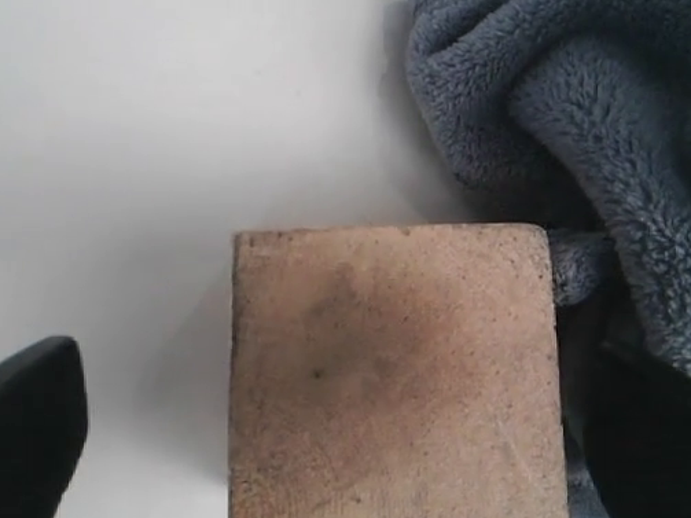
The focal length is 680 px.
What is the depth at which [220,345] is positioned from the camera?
0.758ft

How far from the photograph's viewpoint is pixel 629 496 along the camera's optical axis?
0.11 m

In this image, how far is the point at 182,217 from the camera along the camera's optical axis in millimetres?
232

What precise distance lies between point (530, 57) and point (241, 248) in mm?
118

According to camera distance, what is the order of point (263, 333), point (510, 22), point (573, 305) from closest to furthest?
1. point (263, 333)
2. point (573, 305)
3. point (510, 22)

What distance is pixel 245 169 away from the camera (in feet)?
0.78

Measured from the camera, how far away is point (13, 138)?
0.23 m

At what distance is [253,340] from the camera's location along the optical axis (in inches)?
6.04

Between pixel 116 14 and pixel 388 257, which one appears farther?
pixel 116 14

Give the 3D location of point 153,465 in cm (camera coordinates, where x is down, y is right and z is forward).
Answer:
(6.8, -6.3, 22.5)

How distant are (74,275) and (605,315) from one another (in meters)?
0.17

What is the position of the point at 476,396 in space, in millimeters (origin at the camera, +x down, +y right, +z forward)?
(32, 30, 160)

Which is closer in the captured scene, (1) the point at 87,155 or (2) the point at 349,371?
(2) the point at 349,371

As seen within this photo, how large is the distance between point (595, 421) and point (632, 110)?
0.344ft

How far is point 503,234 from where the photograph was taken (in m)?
0.17

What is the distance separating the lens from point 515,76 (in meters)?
0.22

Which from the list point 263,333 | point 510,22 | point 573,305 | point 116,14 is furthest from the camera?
point 116,14

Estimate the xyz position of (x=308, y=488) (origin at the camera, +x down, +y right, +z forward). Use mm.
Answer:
(51, -8, 153)

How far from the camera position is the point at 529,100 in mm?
213

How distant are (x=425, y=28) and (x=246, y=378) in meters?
0.14

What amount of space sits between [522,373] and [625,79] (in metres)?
0.10

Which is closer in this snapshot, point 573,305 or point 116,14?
point 573,305

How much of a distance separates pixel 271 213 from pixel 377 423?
10.2 cm
